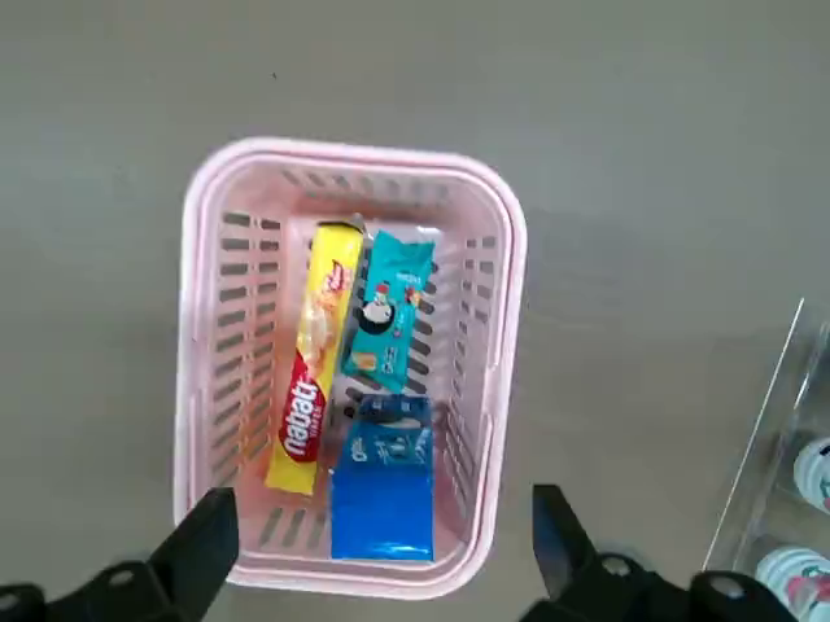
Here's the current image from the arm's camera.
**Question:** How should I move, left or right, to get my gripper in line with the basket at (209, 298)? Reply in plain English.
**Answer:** With the gripper as reference, the basket at (209, 298) sits to the left.

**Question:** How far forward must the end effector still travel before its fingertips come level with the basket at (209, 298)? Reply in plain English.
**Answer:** Counting only the direction the gripper points, the basket at (209, 298) is ahead of the jaw tips by 155 millimetres.

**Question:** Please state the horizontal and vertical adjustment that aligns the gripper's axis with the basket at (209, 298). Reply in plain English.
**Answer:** To center the basket at (209, 298) on the tool axis, the gripper moves 118 millimetres left and 46 millimetres up.

